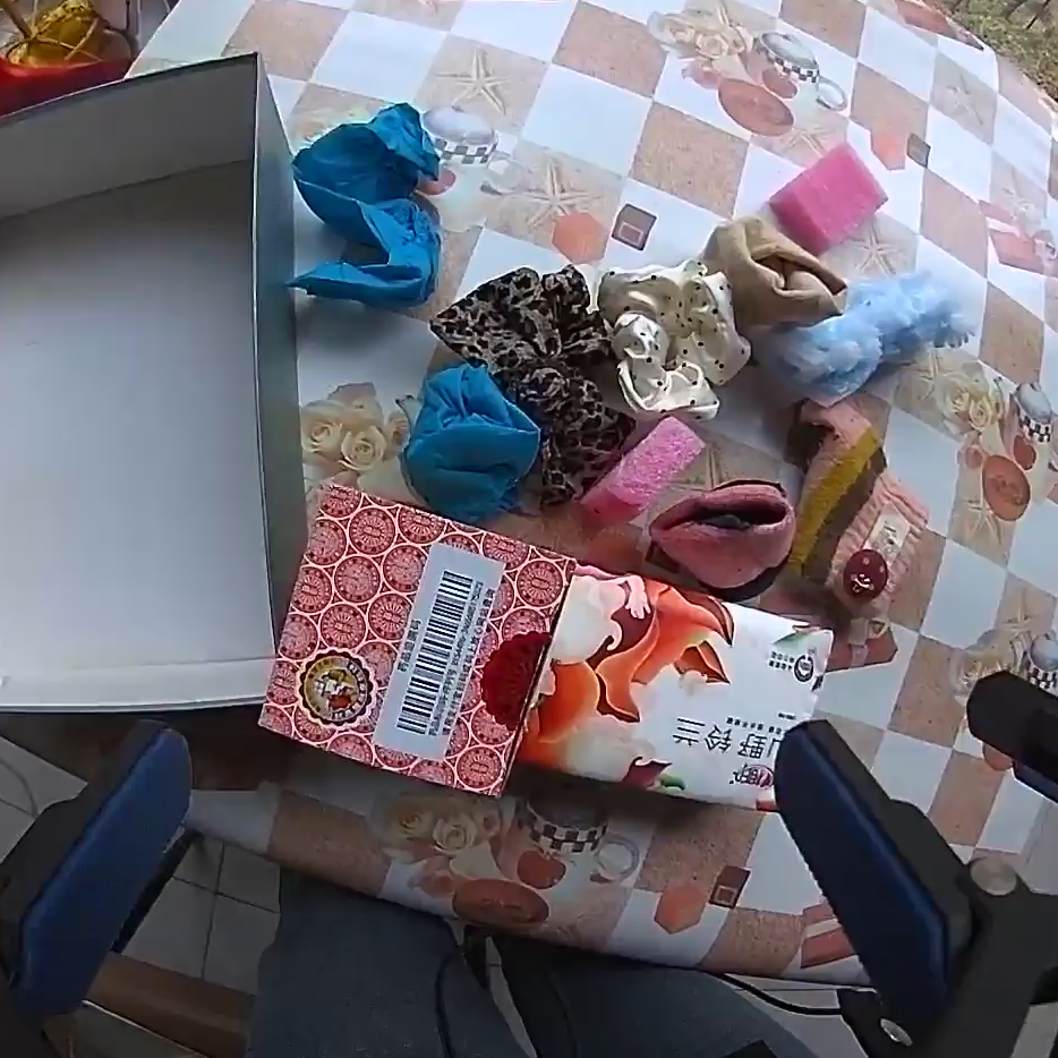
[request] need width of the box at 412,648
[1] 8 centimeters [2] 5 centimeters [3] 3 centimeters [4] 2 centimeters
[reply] [1]
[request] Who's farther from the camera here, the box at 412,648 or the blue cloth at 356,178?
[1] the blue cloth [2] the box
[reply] [1]
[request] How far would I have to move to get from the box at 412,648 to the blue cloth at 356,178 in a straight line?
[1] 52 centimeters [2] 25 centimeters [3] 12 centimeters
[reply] [2]
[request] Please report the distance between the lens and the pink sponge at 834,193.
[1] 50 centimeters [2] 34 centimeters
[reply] [2]
